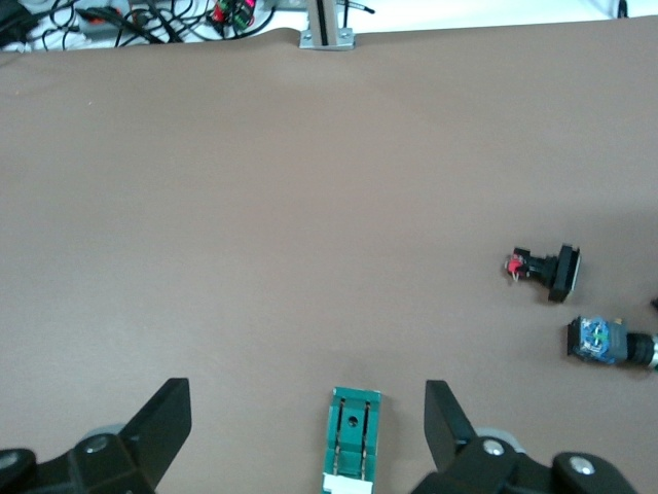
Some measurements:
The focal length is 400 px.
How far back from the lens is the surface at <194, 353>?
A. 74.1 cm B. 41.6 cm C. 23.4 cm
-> B. 41.6 cm
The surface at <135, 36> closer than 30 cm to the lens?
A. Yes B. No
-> B. No
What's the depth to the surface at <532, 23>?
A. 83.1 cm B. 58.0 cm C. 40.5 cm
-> B. 58.0 cm
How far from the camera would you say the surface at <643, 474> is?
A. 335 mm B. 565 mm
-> A. 335 mm
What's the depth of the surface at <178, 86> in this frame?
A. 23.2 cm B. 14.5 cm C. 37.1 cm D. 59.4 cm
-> D. 59.4 cm
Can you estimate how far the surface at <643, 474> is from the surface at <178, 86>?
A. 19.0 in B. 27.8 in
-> B. 27.8 in
